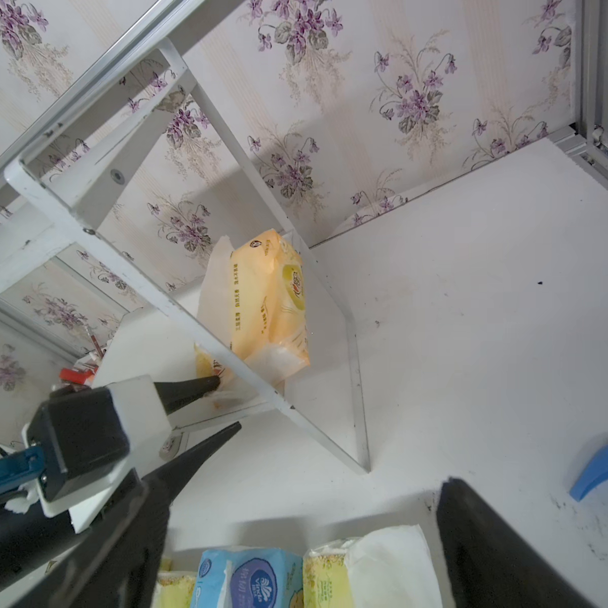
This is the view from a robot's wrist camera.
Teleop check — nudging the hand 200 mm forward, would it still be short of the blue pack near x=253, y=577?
Nope.

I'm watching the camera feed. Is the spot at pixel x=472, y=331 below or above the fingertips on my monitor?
Above.

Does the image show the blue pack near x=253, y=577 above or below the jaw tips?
Below.

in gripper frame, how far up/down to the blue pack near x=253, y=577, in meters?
Down 0.239 m.

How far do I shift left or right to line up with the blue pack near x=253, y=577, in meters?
Left 0.038 m.

